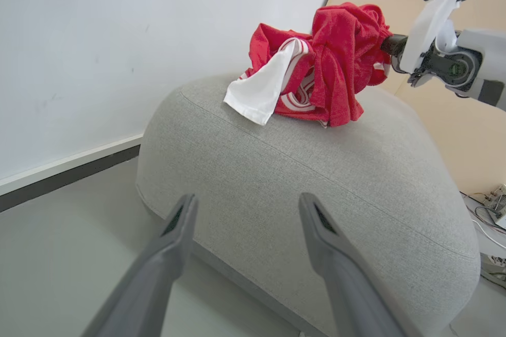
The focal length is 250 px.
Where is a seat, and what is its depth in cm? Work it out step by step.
Position in the image: (324, 191)
Endpoints: (174, 90), (469, 300)
Size in the image = √((469 - 174)² + (300 - 90)²) = 362 px
Real size ≈ 51.4 cm
Depth = focal length × real size / size in the image = 250 × 51.4 / 362 = 35.5 cm
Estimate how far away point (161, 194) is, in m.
0.436
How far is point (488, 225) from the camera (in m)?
1.182
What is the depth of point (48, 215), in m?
0.502
